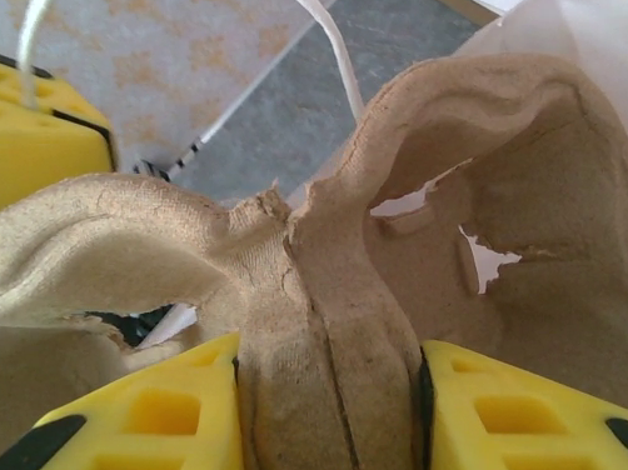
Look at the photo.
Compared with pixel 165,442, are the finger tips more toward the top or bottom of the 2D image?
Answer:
The finger tips are closer to the top edge than pixel 165,442.
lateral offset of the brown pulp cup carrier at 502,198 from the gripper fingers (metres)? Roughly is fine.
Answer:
Estimate: 0.04m to the right.
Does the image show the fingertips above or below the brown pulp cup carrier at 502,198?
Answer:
In the image, the fingertips are below the brown pulp cup carrier at 502,198.
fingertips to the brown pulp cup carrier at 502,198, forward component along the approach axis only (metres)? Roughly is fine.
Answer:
Still 0.05m.
